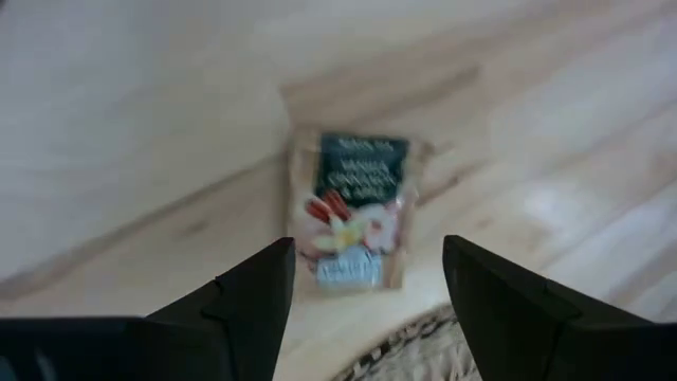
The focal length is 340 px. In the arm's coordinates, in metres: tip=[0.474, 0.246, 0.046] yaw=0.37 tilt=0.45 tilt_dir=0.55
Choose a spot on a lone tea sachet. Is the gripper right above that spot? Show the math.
Lone tea sachet: pixel (349, 209)
Where the gripper would land: (328, 218)
Error right in the image ≈ 0.010 m
Error up in the image ≈ 0.003 m
Image right, in the arm's axes = (cos(yaw), sin(yaw)) = (cos(0.37), sin(0.37)) = (0.932, 0.362)
Image up, in the arm's axes = (-sin(yaw), cos(yaw)) = (-0.362, 0.932)
Move = error right * image right + error up * image up = 0.010 * (0.932, 0.362) + 0.003 * (-0.362, 0.932) = (0.008, 0.006) m
Target = tip + move = (0.474, 0.246) + (0.008, 0.006) = (0.482, 0.252) m
Distance to move = sqrt(0.008^2 + 0.006^2) = 0.010 m
Lined up (within 0.02 m)? 0.010 < 0.02, so yes
